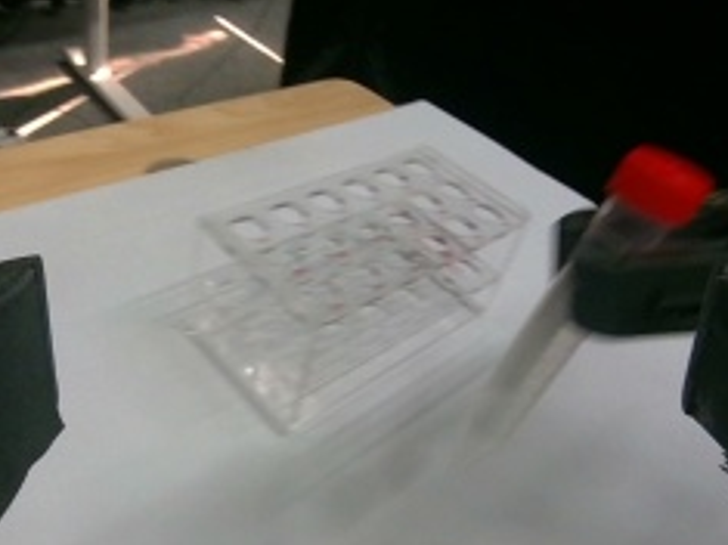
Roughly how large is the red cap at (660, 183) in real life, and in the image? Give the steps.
Physical size ≈ 2.1 cm
Opposite edges: (620, 163), (701, 204)
Size in pixels = √((701 - 620)² + (204 - 163)²) = 91 px
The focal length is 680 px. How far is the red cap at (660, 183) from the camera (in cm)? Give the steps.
Distance = focal length · physical size / size in pixels = 680 · 2.1 / 91 = 15.7 cm
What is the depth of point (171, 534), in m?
0.261
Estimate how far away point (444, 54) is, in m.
1.356
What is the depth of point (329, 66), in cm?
157.7
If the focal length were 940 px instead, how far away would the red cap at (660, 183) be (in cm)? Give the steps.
Distance = focal length · physical size / size in pixels = 940 · 2.1 / 91 = 21.7 cm
